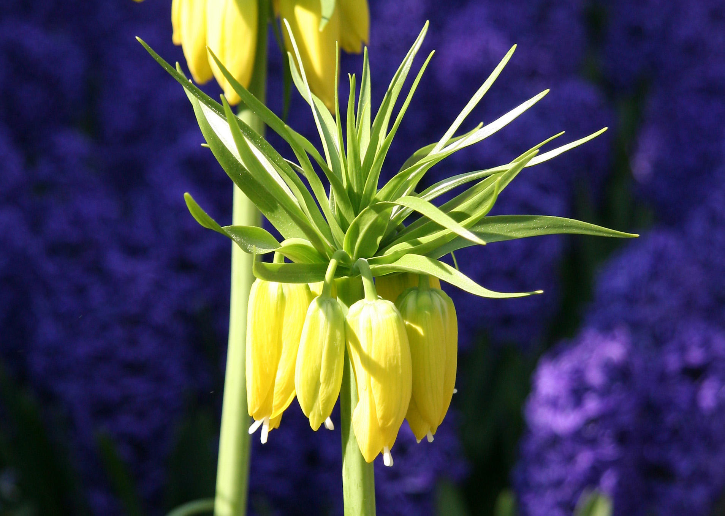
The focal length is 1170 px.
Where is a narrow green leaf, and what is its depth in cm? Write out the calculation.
Location: (528, 230)
Endpoints: (430, 254), (636, 234)
Size in pixels = sqrt((636 - 430)^2 + (254 - 234)^2) = 207 px
Physical size ≈ 6.4 cm
Depth = focal length * physical size / size in pixels = 1170 * 6.4 / 207 = 36.2 cm
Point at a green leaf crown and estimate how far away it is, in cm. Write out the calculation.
Location: (356, 183)
Endpoints: (212, 150), (632, 234)
Size in pixels = sqrt((632 - 212)^2 + (234 - 150)^2) = 428 px
Physical size ≈ 13.6 cm
Depth = focal length * physical size / size in pixels = 1170 * 13.6 / 428 = 37.2 cm
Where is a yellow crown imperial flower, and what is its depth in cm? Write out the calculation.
Location: (378, 373)
Endpoints: (371, 278), (387, 465)
Size in pixels = sqrt((387 - 371)^2 + (465 - 278)^2) = 188 px
Physical size ≈ 5.7 cm
Depth = focal length * physical size / size in pixels = 1170 * 5.7 / 188 = 35.5 cm
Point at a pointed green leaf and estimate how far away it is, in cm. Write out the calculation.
Location: (442, 275)
Endpoints: (371, 264), (541, 292)
Size in pixels = sqrt((541 - 371)^2 + (292 - 264)^2) = 172 px
Physical size ≈ 5.1 cm
Depth = focal length * physical size / size in pixels = 1170 * 5.1 / 172 = 34.7 cm
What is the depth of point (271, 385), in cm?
37.4
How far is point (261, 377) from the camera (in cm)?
37.1
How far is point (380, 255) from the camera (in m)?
0.368
